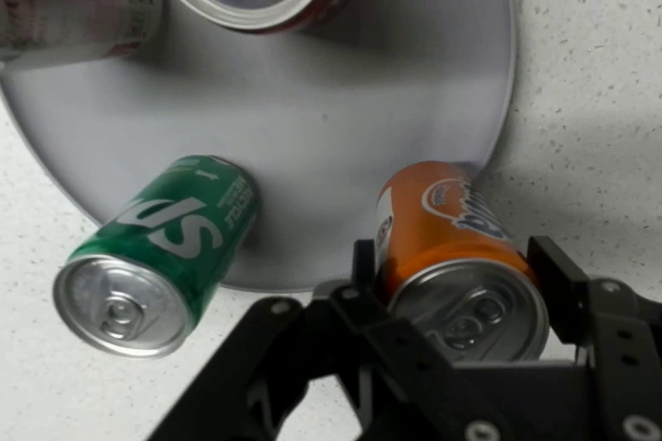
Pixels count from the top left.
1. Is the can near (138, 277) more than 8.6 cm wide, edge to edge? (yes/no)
No.
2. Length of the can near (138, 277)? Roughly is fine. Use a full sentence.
The longest visible dimension of the can near (138, 277) is 11 cm.
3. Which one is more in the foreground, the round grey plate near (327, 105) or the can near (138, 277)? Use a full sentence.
Of the round grey plate near (327, 105) and the can near (138, 277), the shallower in depth is the can.
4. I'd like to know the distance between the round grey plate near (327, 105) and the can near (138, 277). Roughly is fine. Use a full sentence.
Going straight from the round grey plate near (327, 105) to the can near (138, 277) covers 13 cm.
